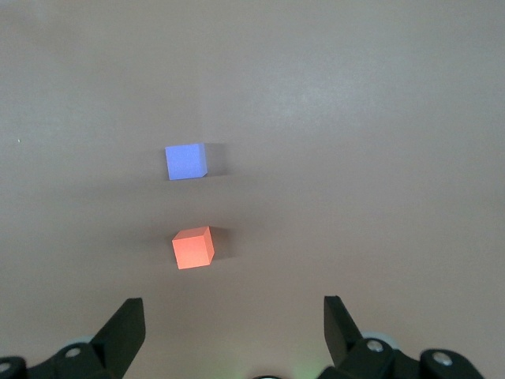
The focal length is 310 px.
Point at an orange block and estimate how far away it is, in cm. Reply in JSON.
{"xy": [193, 248], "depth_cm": 57.6}
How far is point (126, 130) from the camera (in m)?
0.597
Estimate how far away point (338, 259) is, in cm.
63.6
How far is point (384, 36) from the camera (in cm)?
54.7
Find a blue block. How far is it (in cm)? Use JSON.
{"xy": [186, 162], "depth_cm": 53.9}
